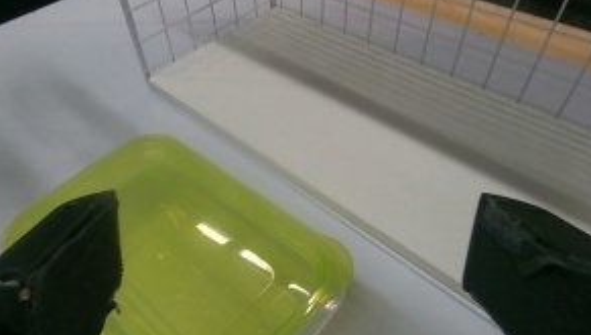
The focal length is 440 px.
**Tell me how far into the scene point column 439, row 287 sits, measured from the camera. I need it in cm.**
24.2 cm.

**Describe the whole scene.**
A container with a translucent yellow-green lid sits on a pale surface, next to a white rack or basket with wire mesh sides. Two dark gripper fingers reach in from the left and right edges. Light reflects off the lid, and a strip of orange-brown shows behind the mesh.

**Nearer to camera: point column 561, row 197, or point column 27, row 98?**
Point column 561, row 197.

**Compute the depth of the box @ column 195, row 279 in camera coordinates. I need it in cm.**
24.6 cm.

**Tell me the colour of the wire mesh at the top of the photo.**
The wire mesh is white or light grey.

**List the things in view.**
Lidded container, wire-sided rack, pale tabletop, two dark gripper fingers

